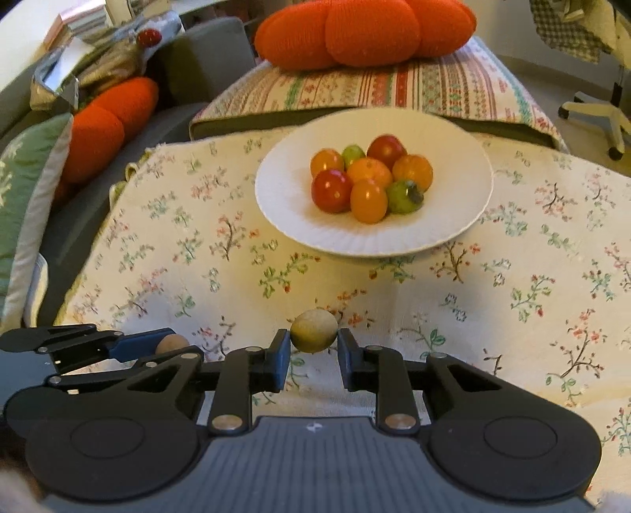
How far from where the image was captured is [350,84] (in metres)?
0.331

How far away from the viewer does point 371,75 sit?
0.329 m

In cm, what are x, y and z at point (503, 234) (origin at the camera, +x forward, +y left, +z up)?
(21.7, -16.6, 2.9)

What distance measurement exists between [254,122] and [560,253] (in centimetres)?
40.8

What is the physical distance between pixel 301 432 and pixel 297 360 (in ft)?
0.473

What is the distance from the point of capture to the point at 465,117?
0.281 metres

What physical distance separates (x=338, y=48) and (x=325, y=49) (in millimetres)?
22

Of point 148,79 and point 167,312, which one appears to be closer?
point 167,312

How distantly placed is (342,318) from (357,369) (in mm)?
111

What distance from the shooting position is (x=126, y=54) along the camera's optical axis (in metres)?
0.373

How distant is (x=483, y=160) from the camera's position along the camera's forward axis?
0.214m

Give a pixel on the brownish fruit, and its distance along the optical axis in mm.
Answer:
[170, 344], 185 mm

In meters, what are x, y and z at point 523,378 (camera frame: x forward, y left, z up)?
(0.148, -0.140, -0.074)

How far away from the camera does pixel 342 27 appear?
0.270 m

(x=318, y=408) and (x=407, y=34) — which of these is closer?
(x=318, y=408)

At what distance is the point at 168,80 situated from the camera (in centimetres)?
49.7

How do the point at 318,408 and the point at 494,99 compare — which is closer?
the point at 318,408

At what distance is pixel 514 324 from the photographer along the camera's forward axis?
0.564 feet

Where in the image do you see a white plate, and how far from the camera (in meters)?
(283, 221), 0.223 meters

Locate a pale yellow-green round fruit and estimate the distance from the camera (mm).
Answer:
[314, 330], 137 mm

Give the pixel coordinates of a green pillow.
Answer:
(23, 190)
